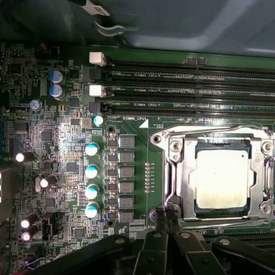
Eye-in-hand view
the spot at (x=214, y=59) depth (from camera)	16.6 cm
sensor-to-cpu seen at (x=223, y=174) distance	15.9 cm
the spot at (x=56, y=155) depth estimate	16.1 cm
